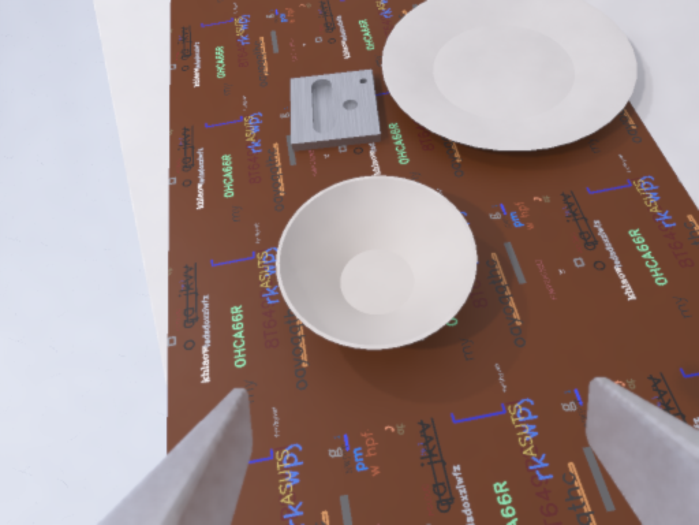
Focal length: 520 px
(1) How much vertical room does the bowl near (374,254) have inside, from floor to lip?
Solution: About 3.9cm.
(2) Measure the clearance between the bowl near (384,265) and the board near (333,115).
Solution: About 7.8cm.
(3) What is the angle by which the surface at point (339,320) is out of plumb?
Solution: About 46°.
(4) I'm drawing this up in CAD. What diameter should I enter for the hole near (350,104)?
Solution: About 1.3cm.
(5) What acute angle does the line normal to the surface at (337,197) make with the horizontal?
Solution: About 39°.
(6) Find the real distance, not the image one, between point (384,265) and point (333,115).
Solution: About 16.5cm.
